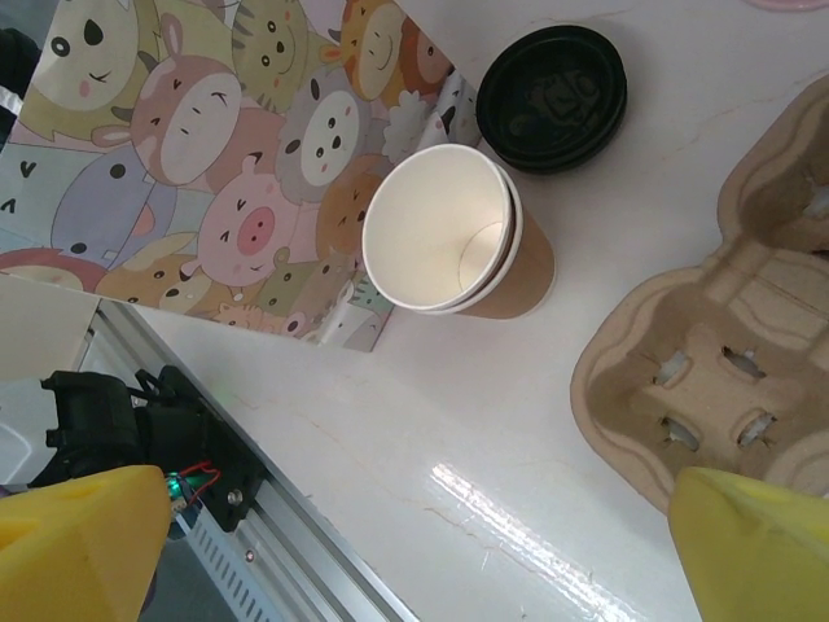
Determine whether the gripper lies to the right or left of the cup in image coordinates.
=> Left.
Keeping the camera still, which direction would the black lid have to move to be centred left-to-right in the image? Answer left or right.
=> Left.
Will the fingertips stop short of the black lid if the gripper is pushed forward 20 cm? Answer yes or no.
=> Yes.
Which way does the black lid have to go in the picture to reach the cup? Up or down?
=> Down.
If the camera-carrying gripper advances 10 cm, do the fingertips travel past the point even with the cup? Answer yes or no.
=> No.
